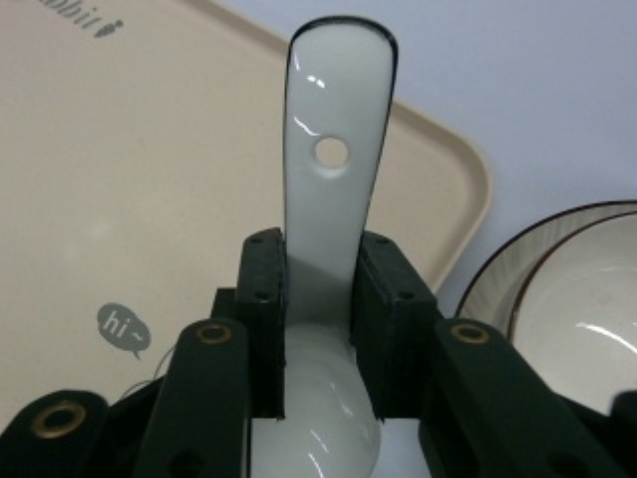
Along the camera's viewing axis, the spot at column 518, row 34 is 27 cm out.
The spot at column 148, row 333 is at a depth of 21 cm.
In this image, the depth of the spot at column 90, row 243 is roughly 22 cm.
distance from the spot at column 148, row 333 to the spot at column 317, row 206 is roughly 16 cm
